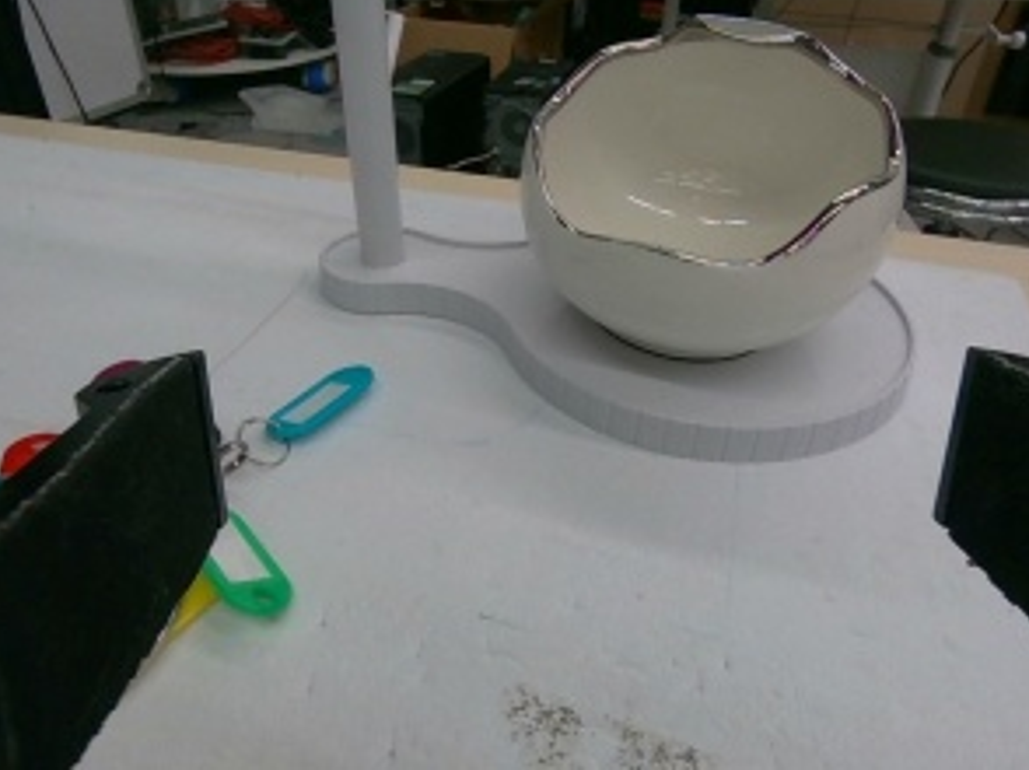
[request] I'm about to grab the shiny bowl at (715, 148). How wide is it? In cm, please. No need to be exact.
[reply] 13 centimeters.
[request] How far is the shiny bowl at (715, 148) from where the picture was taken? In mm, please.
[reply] 310 millimeters.
